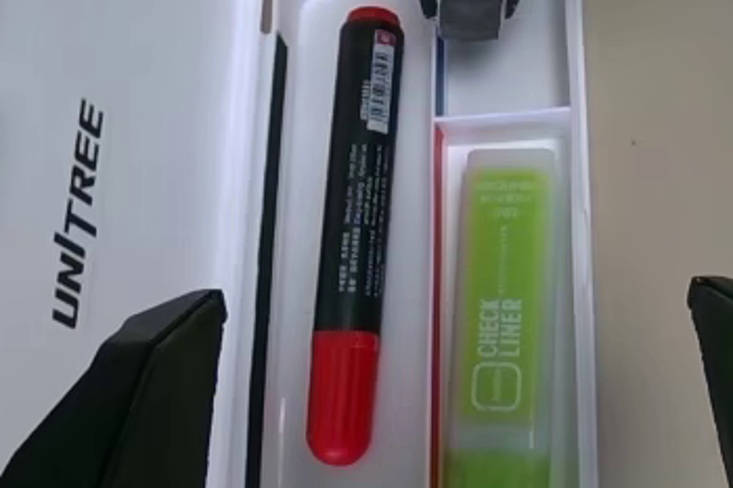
1. Which side of the frame should the arm head for if it wants to touch the open white pencil case seen at (x=42, y=28): right or left? Answer in JSON.
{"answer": "left"}
2. If you kept only the pixel columns with index below width / 2, would the open white pencil case seen at (x=42, y=28) still be visible? Answer in JSON.
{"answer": "yes"}
